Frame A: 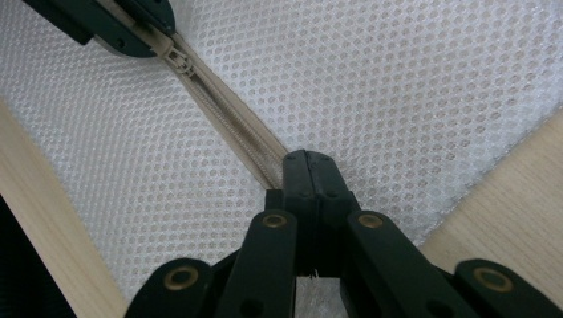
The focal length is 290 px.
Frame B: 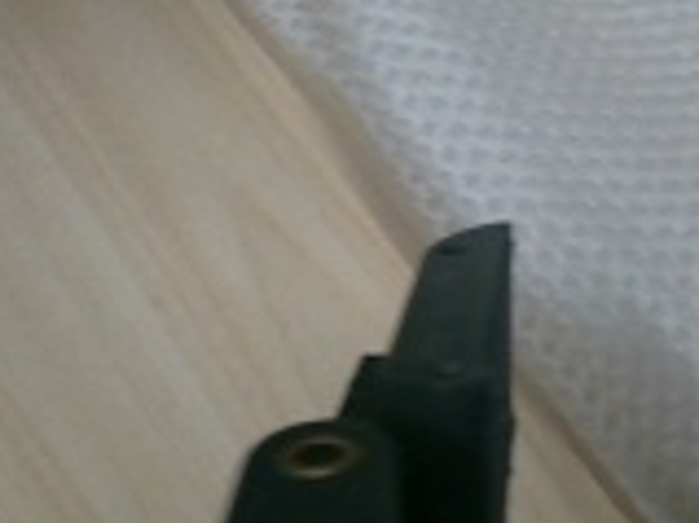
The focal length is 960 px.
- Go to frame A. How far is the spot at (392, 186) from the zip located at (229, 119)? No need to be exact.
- approx 0.07 m
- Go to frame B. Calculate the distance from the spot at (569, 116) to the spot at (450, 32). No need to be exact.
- They're about 0.03 m apart.
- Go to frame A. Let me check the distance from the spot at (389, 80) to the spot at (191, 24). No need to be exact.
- Straight line: 0.09 m.
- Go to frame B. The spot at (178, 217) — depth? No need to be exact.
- Roughly 0.18 m from the viewpoint.
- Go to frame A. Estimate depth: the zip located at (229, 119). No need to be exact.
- It's roughly 0.12 m from the lens.
